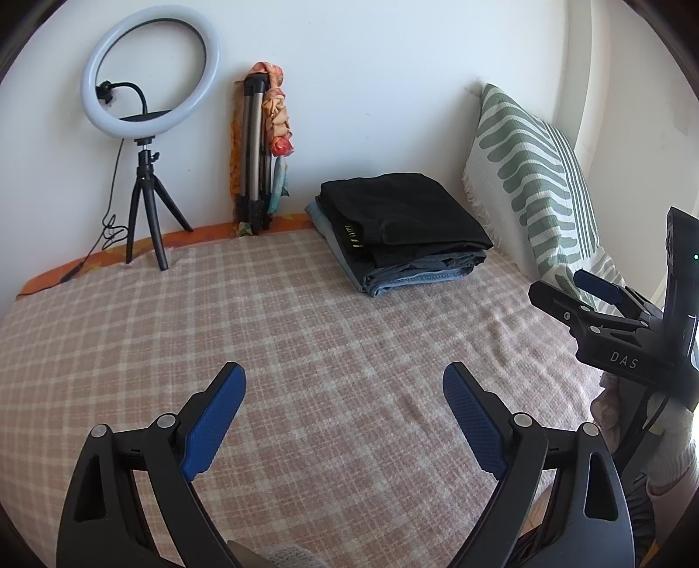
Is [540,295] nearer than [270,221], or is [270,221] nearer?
[540,295]

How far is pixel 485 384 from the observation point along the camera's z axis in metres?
0.280

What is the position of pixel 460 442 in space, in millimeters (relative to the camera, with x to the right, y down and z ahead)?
(116, 154, 223)

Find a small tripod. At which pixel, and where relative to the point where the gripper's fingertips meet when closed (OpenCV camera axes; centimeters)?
[145,169], offset (-31.8, -22.8, 17.7)

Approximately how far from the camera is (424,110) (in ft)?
1.701

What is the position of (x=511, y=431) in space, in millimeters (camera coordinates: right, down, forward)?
(50, 42, 61)

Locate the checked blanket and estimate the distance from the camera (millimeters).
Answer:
[306,328], 322 millimeters

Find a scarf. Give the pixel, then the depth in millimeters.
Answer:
(277, 116), 361 millimeters

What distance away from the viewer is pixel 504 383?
28.1 centimetres

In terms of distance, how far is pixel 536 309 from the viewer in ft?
1.349

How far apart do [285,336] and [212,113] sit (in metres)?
0.405

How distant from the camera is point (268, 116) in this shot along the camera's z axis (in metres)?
0.362

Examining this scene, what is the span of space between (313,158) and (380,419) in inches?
19.28

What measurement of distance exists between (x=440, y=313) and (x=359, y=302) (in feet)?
0.393

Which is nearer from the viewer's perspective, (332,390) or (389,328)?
(332,390)

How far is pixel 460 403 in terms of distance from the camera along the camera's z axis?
0.088 metres

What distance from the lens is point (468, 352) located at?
31.9cm

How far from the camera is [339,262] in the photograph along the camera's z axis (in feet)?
1.408

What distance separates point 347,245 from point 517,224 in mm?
453

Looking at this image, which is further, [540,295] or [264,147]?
[264,147]
